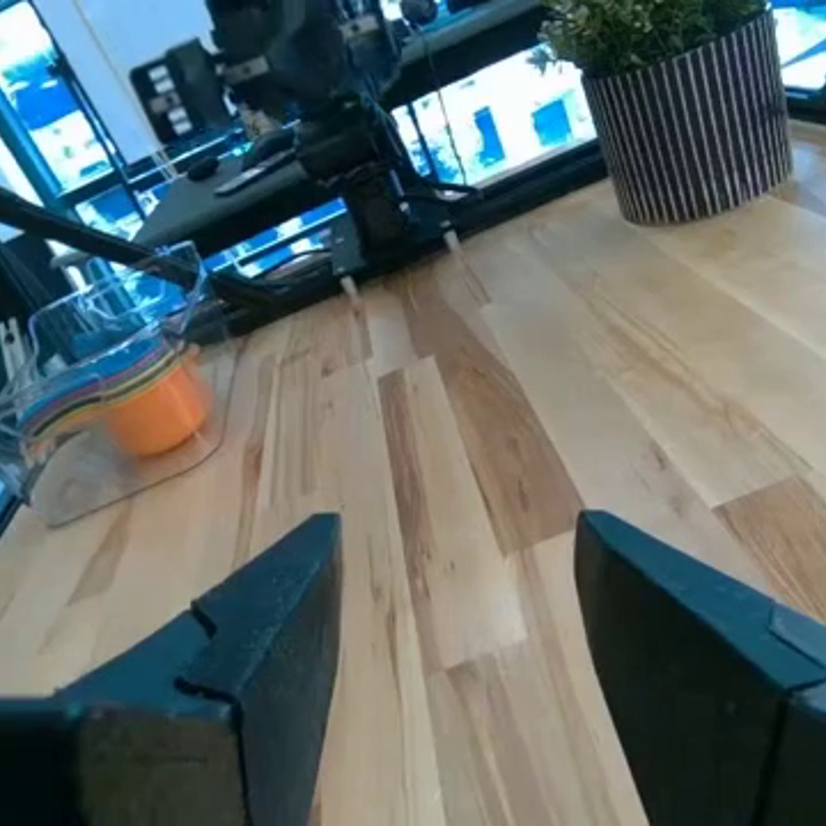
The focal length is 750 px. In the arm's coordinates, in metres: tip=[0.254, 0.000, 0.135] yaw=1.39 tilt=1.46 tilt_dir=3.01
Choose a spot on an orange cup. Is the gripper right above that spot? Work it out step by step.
Orange cup: pixel (157, 411)
Spot straight below the gripper: below the image
Gap right in the image ≈ -0.228 m
Gap up in the image ≈ 0.371 m
Image right, in the arm's axes = (cos(yaw), sin(yaw)) = (cos(1.39), sin(1.39)) = (0.180, 0.984)
Image up, in the arm's axes = (-sin(yaw), cos(yaw)) = (-0.984, 0.180)
Move = gap right * image right + gap up * image up = -0.228 * (0.180, 0.984) + 0.371 * (-0.984, 0.180) = (-0.406, -0.158) m
Target = tip + move = (0.254, 0.000) + (-0.406, -0.158) = (-0.152, -0.158) m
Length of the move = sqrt((-0.406)^2 + (-0.158)^2) = 0.436 m
Lined up (within 0.02 m)? 0.436 >= 0.02, so no
